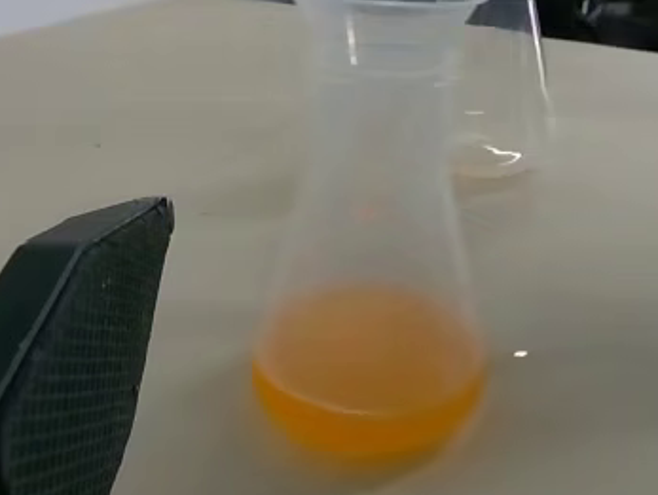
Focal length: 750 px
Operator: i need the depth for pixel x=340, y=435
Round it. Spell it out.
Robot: twenty-seven centimetres
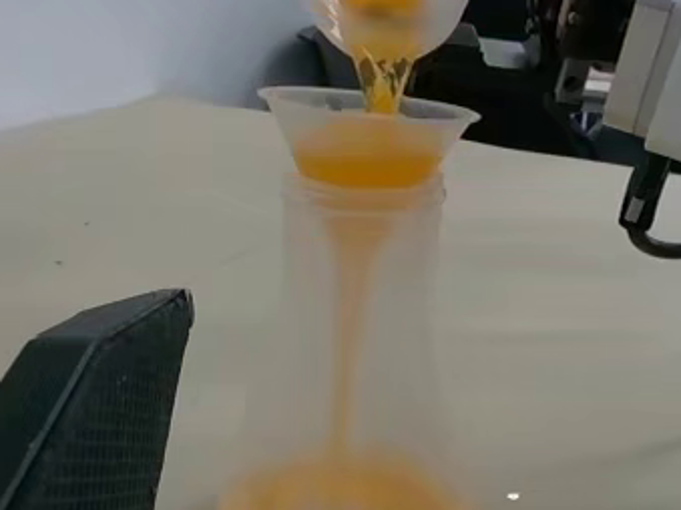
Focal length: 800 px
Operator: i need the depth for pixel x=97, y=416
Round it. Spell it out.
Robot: seven centimetres
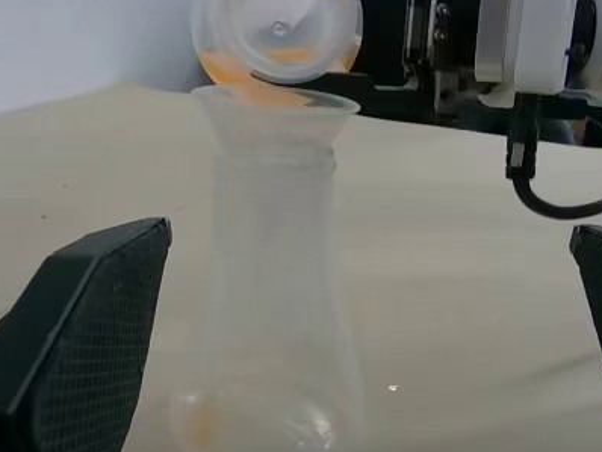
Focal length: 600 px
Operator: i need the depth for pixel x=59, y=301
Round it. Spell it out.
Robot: seven centimetres
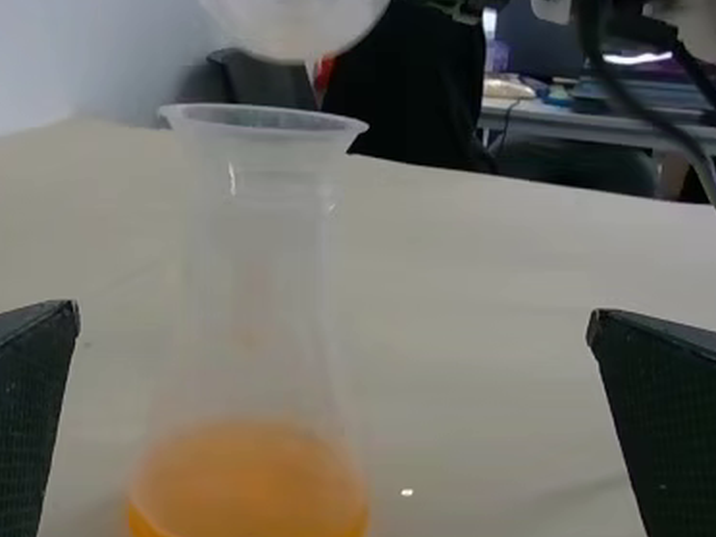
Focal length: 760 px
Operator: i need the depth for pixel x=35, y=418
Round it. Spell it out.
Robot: eight centimetres
